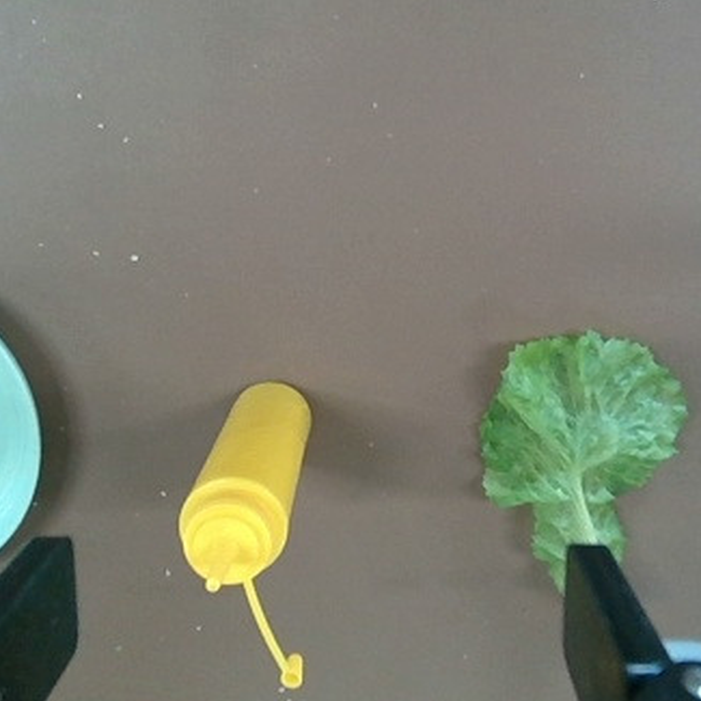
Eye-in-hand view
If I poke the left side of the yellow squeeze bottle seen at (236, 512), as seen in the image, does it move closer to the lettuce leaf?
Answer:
yes
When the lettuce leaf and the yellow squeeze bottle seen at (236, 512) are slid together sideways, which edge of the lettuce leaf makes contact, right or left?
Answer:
left
